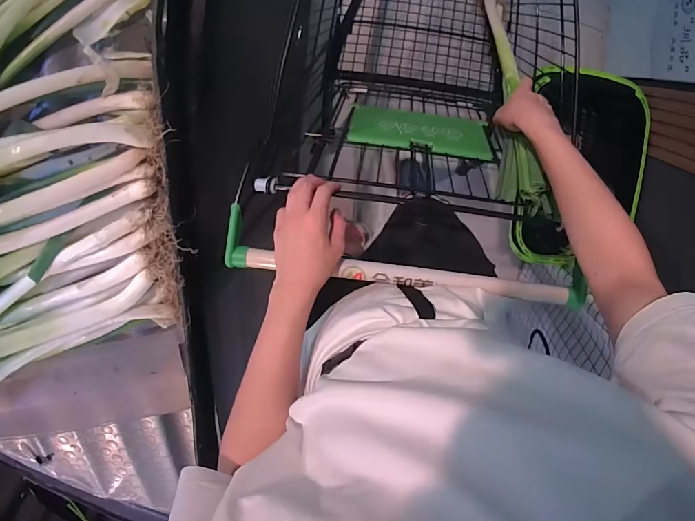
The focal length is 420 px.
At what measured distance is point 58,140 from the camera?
467 millimetres

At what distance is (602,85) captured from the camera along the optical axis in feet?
3.41

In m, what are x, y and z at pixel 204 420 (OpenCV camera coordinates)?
(-0.284, 0.309, 0.755)

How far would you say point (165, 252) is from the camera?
58.9cm

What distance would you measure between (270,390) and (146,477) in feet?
1.99

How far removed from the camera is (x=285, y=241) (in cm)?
53.9

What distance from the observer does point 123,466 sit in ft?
2.54

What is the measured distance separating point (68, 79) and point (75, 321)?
14.08 inches

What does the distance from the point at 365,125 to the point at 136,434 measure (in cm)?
78.0

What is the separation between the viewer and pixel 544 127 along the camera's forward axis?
0.47 metres

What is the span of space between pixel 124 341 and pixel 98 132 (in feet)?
1.21

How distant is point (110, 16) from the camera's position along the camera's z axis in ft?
1.49

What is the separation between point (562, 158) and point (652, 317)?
0.23m

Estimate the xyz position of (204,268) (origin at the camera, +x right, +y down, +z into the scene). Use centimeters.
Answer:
(-24.3, 1.1, 69.5)

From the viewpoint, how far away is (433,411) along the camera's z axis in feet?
0.97

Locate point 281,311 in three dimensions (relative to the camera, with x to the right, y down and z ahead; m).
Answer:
(-0.081, 0.062, 0.510)

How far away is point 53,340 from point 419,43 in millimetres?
971

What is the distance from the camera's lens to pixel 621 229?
0.39 metres
